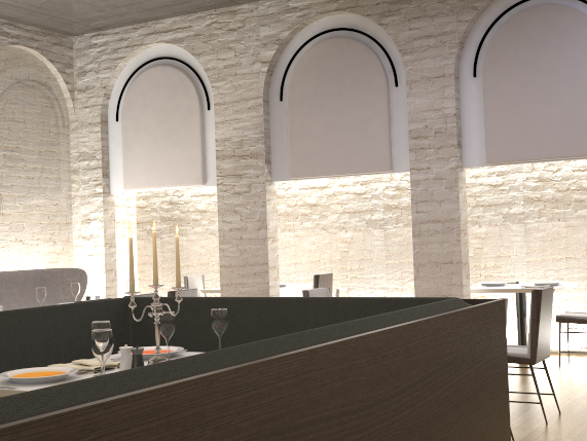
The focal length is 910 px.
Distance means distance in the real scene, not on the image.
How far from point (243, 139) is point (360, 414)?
23.1ft

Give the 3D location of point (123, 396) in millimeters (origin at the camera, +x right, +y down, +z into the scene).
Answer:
(-367, 380, 1965)

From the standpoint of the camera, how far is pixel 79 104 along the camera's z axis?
10.9 metres

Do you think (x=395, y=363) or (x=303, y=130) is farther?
(x=303, y=130)

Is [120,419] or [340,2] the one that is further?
[340,2]

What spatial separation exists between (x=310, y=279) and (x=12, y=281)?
3754 mm

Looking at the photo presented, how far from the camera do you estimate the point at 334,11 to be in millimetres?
9267

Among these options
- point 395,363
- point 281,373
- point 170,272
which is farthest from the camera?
point 170,272

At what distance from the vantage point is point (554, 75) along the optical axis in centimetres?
827

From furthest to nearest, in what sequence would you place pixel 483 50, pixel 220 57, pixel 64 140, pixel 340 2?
pixel 64 140 > pixel 220 57 > pixel 340 2 > pixel 483 50

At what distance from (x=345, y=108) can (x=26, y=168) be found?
364cm

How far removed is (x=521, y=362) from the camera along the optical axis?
20.5 feet

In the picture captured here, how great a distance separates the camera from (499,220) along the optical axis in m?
9.96

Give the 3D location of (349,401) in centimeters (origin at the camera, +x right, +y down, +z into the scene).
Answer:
(18, 58, 291)

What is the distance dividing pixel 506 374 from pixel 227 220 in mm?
5809

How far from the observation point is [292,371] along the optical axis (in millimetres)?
2603

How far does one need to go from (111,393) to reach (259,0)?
317 inches

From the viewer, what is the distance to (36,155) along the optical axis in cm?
1023

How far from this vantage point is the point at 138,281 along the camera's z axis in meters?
12.4

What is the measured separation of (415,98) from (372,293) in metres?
2.77

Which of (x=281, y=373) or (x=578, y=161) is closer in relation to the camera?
(x=281, y=373)

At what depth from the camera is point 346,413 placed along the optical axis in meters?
2.90

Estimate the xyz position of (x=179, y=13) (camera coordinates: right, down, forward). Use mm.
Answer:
(-1271, -2300, 10109)
